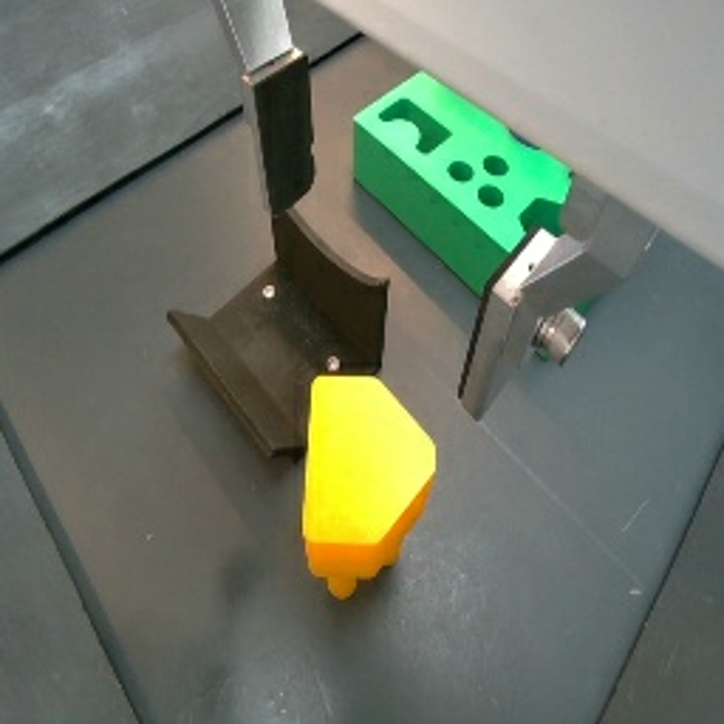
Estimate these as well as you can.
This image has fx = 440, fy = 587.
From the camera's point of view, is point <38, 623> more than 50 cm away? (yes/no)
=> no
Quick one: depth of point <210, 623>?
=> approximately 26.2 cm
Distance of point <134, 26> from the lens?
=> approximately 43.4 cm
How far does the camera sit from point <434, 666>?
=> approximately 25.4 cm
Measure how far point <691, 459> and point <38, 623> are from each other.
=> approximately 42.3 cm
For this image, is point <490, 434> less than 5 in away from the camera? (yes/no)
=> no
